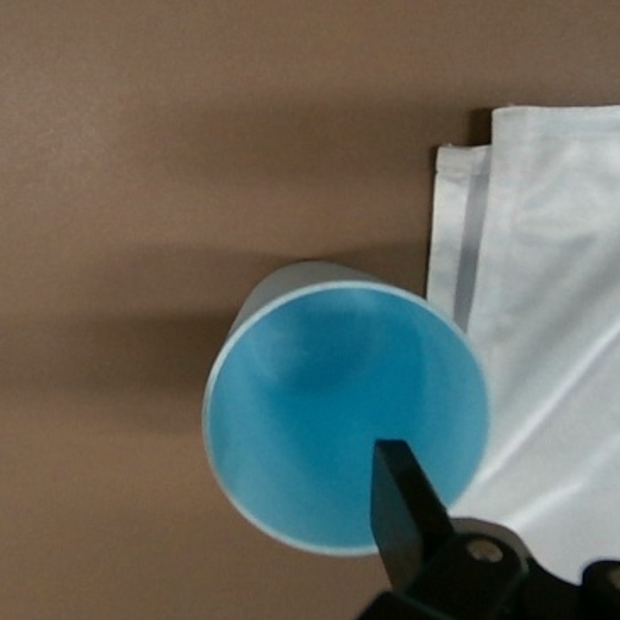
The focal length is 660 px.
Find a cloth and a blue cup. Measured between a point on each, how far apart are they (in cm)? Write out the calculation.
Cloth: at (595, 234), depth ≈ 24.7 cm
Blue cup: at (339, 361), depth ≈ 25.6 cm
Gap in the image plane ≈ 10.7 cm
Depth gap = 25.6 - 24.7 = 0.9 cm
Distance = √(gap in the image plane² + depth gap²) = √(10.7² + 0.9²) = 10.7 cm
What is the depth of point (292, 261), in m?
0.253
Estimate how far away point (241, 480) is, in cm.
18.7
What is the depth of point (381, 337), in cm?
25.0
